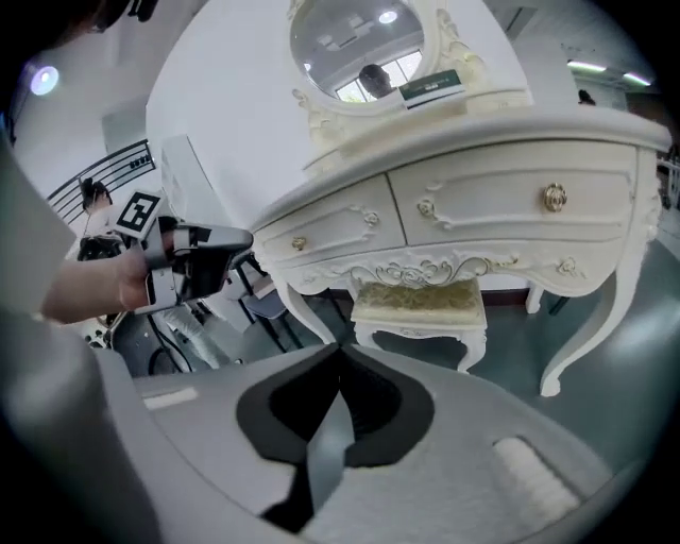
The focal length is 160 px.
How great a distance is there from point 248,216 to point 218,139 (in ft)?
1.949

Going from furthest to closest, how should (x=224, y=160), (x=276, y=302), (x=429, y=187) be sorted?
1. (x=224, y=160)
2. (x=276, y=302)
3. (x=429, y=187)

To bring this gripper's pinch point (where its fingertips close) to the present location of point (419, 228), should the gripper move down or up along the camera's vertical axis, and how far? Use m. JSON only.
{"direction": "up", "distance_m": 0.109}

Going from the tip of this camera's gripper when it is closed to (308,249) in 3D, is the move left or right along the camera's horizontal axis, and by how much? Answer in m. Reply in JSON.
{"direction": "left", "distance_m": 0.064}

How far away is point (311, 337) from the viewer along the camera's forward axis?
0.980 m

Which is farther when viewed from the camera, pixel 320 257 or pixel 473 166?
pixel 320 257

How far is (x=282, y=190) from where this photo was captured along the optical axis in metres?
0.813

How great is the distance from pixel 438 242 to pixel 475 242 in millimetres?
54

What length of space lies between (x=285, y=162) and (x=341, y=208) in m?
0.655

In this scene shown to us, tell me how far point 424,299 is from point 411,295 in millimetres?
35

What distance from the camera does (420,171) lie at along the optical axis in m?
0.174

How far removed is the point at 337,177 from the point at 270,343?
3.948ft

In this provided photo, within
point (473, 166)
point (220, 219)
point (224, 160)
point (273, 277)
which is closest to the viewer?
point (473, 166)

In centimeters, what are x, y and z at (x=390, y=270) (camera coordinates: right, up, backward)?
(9.2, -0.7, -29.3)

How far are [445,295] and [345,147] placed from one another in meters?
0.506

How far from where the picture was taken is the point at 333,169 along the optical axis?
214 millimetres

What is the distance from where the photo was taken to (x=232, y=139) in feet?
2.344

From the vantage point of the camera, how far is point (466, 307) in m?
0.303

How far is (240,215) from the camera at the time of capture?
3.745ft

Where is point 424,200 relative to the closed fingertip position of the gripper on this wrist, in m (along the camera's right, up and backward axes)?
(0.119, 0.143, -0.088)

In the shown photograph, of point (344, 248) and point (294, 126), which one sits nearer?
point (344, 248)

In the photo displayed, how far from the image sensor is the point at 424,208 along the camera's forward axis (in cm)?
20.2

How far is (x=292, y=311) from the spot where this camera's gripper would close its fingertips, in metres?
0.549

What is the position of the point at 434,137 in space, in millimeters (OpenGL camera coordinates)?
(99, 139, -131)

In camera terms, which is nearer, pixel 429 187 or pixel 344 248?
pixel 429 187

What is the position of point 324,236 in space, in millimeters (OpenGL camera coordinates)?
(-33, 60, -313)

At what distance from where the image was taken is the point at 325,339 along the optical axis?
2.326 feet
